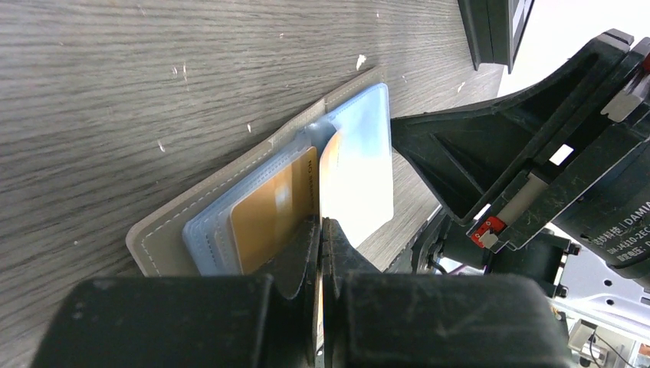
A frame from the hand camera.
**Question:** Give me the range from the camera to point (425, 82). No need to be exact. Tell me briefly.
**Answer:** In this image, the depth of point (425, 82) is roughly 266 millimeters.

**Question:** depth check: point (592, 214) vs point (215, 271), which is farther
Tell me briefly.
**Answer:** Of point (592, 214) and point (215, 271), the one with the larger depth is point (592, 214).

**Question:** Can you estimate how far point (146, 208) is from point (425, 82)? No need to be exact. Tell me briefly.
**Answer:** distance from point (425, 82) to point (146, 208) is roughly 232 millimeters

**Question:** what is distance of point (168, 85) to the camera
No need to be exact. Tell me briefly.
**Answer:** The depth of point (168, 85) is 94 millimeters.

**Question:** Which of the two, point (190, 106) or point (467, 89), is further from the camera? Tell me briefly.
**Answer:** Between point (190, 106) and point (467, 89), the greater distance from the camera belongs to point (467, 89).

